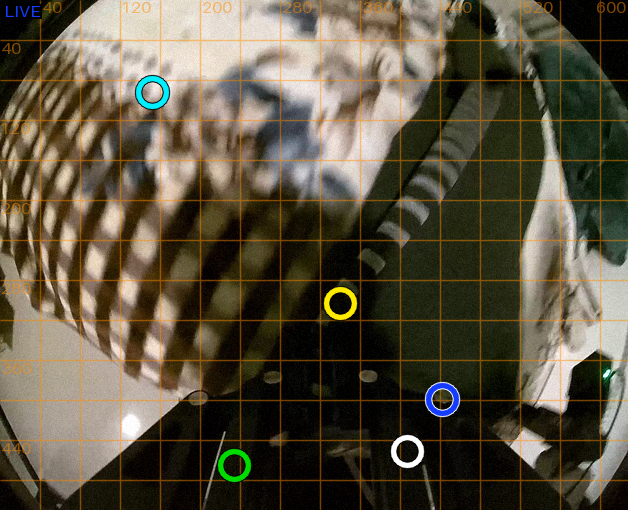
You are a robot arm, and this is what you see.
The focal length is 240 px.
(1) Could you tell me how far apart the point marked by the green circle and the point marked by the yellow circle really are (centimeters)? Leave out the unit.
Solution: 9.0
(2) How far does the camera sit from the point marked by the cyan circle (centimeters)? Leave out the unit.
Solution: 8.4
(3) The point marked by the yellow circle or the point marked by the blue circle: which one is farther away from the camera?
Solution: point marked by the yellow circle
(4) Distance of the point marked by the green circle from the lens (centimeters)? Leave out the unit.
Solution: 4.0
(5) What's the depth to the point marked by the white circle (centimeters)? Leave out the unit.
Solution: 4.3
